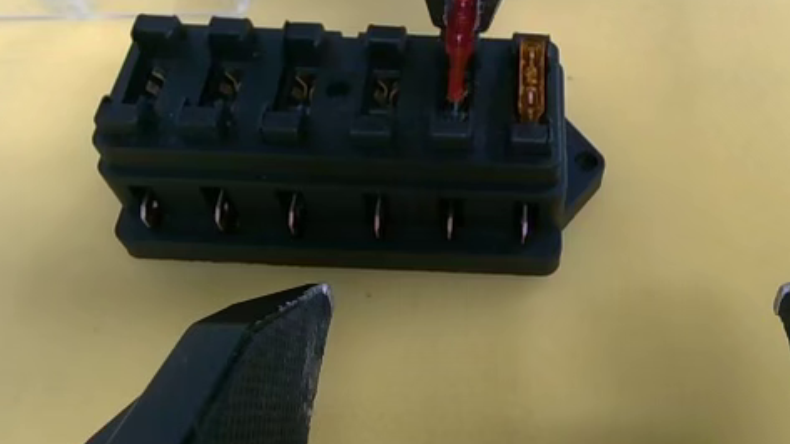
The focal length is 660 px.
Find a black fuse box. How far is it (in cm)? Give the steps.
Location: (296, 142)
Opposite edges: (94, 133), (601, 157)
Apparent span = √((601 - 94)² + (157 - 133)²) = 508 px
Real span ≈ 10.4 cm
Depth = focal length · real span / apparent span = 660 · 10.4 / 508 = 13.5 cm
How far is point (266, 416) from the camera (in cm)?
7.5
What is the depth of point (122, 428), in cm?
6.1
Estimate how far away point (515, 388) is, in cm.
13.1
